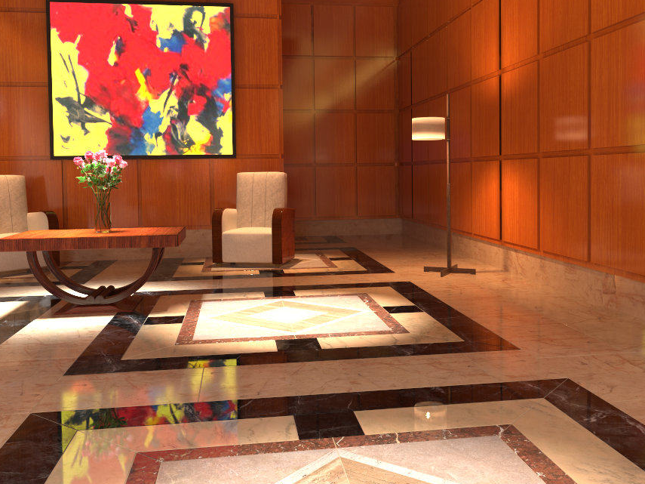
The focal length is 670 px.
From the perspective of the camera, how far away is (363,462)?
7.29 ft

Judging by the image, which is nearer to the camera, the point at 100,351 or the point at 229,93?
the point at 100,351

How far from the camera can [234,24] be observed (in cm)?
749

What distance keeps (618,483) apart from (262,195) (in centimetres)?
548

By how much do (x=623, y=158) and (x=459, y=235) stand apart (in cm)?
346

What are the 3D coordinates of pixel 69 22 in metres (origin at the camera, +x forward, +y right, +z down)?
(7.21, -2.74, -2.38)

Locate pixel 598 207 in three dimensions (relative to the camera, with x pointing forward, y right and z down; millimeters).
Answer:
(4527, 1897, -237)

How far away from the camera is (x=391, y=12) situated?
32.4 ft

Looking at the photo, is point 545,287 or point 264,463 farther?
point 545,287

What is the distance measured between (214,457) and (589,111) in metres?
3.61

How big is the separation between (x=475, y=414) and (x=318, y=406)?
2.04 ft

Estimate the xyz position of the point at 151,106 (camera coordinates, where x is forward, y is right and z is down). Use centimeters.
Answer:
(741, -190, -150)

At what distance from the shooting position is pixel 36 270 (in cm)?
466

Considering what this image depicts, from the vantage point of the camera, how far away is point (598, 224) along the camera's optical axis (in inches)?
179

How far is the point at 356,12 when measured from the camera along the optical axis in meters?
9.80

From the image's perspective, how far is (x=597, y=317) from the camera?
14.0 feet

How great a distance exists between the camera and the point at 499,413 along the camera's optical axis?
8.62 feet

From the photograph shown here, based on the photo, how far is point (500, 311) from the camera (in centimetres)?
450

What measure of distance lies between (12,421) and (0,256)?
4.22 meters

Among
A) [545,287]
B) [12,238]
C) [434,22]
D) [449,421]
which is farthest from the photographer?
[434,22]

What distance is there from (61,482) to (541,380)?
2.00 meters

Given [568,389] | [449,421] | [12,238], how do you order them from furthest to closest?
[12,238]
[568,389]
[449,421]

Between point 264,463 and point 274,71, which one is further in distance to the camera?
point 274,71
